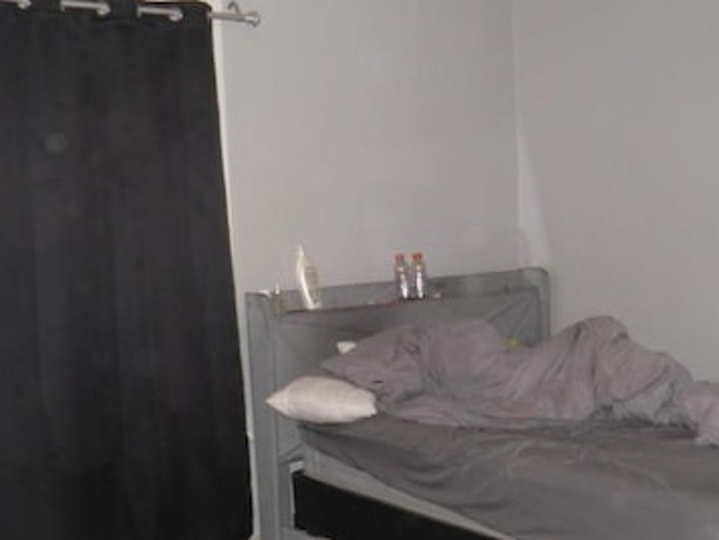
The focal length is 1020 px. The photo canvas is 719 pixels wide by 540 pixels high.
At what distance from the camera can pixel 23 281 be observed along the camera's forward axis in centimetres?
320

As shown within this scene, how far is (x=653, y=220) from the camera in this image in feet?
13.7

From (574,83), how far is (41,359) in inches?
100.0

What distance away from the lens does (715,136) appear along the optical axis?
3.97 meters

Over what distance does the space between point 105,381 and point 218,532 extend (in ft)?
2.32

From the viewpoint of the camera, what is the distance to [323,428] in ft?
11.4

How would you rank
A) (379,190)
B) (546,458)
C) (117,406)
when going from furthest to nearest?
(379,190), (117,406), (546,458)

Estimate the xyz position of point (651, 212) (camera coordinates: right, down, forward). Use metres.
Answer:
(1.19, -0.23, 4.19)

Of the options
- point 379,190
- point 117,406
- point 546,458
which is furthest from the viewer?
point 379,190

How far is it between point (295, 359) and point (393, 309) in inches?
19.4

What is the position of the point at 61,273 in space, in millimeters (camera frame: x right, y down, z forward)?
(-964, 11, 3276)

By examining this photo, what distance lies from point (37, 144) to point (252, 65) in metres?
0.93

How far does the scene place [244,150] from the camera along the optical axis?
12.6 ft

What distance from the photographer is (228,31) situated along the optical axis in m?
3.77

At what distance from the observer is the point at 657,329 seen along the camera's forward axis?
13.8 feet

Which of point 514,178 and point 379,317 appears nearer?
point 379,317

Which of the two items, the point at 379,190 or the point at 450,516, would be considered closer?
the point at 450,516

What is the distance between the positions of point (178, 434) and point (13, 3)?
59.0 inches

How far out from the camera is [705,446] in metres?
2.86

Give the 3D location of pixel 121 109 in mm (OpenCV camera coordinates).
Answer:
(-790, -529, 3412)

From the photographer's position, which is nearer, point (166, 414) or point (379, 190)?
point (166, 414)

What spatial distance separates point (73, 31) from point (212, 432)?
1.42 meters

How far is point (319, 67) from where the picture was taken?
4050 mm
